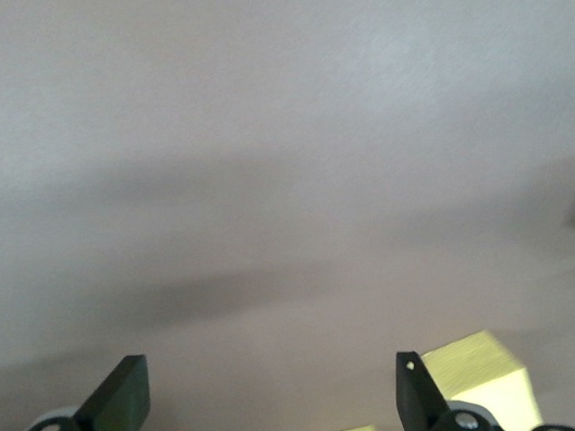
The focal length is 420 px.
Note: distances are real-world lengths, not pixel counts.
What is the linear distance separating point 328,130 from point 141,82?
0.461 ft

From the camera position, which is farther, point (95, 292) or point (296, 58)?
point (95, 292)

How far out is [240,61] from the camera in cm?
30.3

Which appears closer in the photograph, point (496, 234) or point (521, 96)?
point (521, 96)

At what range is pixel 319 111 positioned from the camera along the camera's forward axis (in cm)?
31.1

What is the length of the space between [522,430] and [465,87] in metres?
0.265

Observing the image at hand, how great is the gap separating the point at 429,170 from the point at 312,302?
0.462ft

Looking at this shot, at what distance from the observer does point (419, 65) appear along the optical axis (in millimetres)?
306

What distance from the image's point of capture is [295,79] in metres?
0.306

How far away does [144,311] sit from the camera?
0.343 metres

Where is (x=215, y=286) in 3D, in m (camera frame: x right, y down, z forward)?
(-0.058, 0.057, 0.340)

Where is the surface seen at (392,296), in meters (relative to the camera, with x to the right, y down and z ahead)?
(0.087, 0.067, 0.346)

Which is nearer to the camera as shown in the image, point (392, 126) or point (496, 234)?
point (392, 126)

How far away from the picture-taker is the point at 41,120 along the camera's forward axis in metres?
0.309

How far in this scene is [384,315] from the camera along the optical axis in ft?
1.148

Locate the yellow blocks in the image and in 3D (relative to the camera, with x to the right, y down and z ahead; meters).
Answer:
(484, 372), at (0.150, 0.120, 0.317)

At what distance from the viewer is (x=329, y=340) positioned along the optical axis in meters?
0.353

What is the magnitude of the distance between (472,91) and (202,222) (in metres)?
0.228
